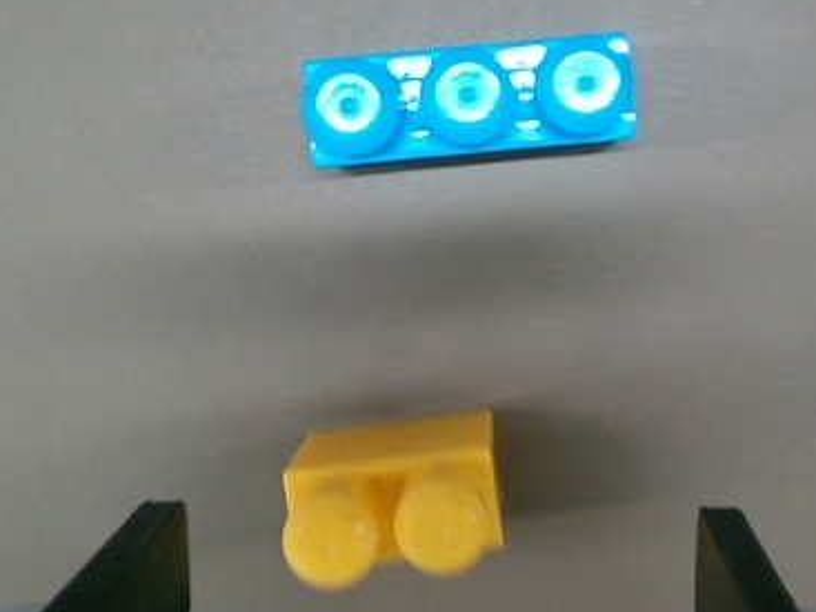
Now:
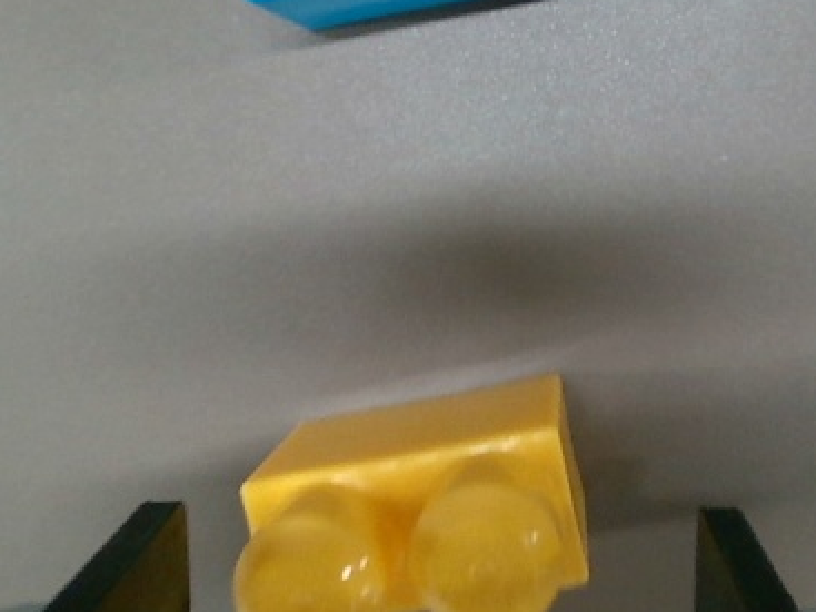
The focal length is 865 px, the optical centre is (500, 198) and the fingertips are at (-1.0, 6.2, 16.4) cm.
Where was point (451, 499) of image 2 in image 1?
[422, 489]
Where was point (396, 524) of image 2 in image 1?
[387, 501]
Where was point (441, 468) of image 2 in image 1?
[416, 468]
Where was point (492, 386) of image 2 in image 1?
[449, 415]
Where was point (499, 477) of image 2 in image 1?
[452, 476]
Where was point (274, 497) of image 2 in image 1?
[306, 482]
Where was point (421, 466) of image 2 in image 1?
[403, 466]
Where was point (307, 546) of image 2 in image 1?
[330, 514]
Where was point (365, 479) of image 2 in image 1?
[367, 472]
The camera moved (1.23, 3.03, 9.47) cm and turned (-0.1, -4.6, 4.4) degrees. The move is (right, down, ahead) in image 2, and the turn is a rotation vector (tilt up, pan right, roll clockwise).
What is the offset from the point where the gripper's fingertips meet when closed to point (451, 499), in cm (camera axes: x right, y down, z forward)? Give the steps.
Match in image 1: (422, 489)
Lens distortion: small
Without the rotation = (422, 489) rotated by (0.1, 4.6, -4.4) degrees = (514, 489)
Disparity in x = 514 - 451 = 63 px
Pixels from centre = 514 - 500 = 14 px
Depth = (focal length · move right - pixels from centre · move ahead) / disparity = (865 · 1.23 - 14 · 9.47) / 63 = (1063.95 - 132.58) / 63 = 931.37 / 63 = 14.8 cm
Right of the camera = (x - centre x) · depth / focal length = (451 - 500) · 14.8 / 865 = -0.8 cm
Down from the camera = (y - centre y) · depth / focal length = (499 - 198) · 14.8 / 865 = 5.2 cm
From the fingertips = (right, down, depth) - fingertips = (-0.8, 5.2, 14.8) - (-1.0, 6.2, 16.4) = (0.2, -1.0, -1.6) cm
Between the fingers? maybe
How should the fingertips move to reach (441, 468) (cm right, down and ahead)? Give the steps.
Match in image 1: (416, 468)
Lens distortion: small
Without the rotation = (416, 468) rotated by (0.1, 4.6, -4.4) degrees = (506, 468)
Disparity in x = 506 - 441 = 65 px
Pixels from centre = 506 - 500 = 6 px
Depth = (focal length · move right - pixels from centre · move ahead) / disparity = (865 · 1.23 - 6 · 9.47) / 65 = (1063.95 - 56.82) / 65 = 1007.13 / 65 = 15.5 cm
Right of the camera = (x - centre x) · depth / focal length = (441 - 500) · 15.5 / 865 = -1.1 cm
Down from the camera = (y - centre y) · depth / focal length = (468 - 198) · 15.5 / 865 = 4.8 cm
From the fingertips = (right, down, depth) - fingertips = (-1.1, 4.8, 15.5) - (-1.0, 6.2, 16.4) = (-0.1, -1.4, -0.9) cm
Between the fingers? maybe
